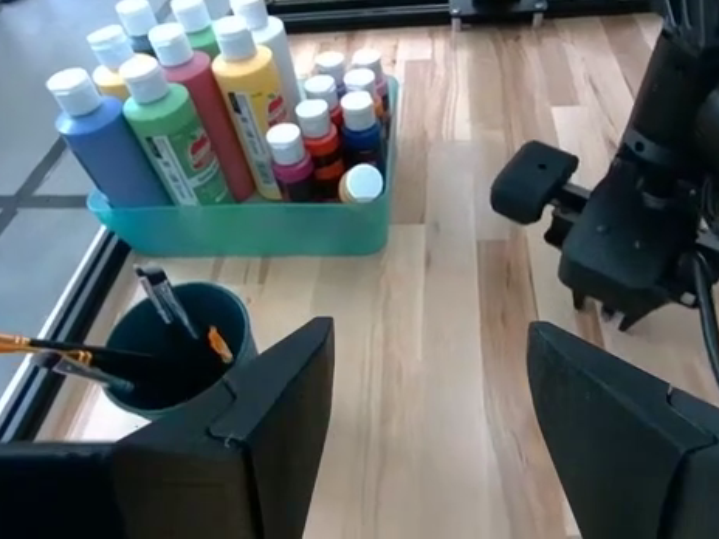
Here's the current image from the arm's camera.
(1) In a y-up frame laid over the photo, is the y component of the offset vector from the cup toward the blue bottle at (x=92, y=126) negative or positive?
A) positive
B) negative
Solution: A
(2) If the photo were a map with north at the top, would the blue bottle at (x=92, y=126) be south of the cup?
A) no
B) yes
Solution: A
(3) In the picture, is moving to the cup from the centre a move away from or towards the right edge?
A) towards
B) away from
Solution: B
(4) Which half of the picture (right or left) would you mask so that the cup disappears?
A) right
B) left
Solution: B
